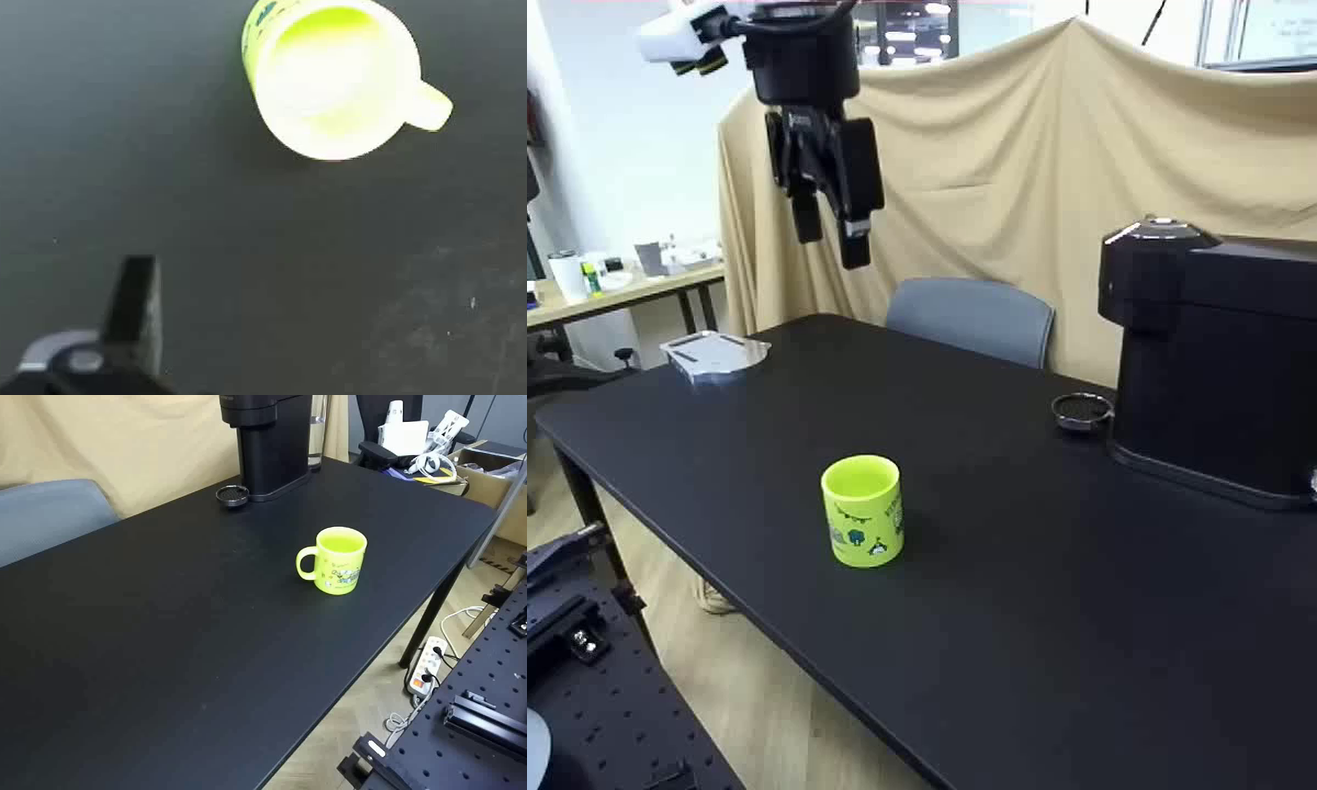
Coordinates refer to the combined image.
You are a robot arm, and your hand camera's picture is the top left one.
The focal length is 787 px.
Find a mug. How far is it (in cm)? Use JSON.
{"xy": [333, 71], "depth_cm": 46.5}
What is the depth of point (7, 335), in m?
0.562
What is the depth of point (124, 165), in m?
0.518
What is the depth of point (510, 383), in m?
0.615
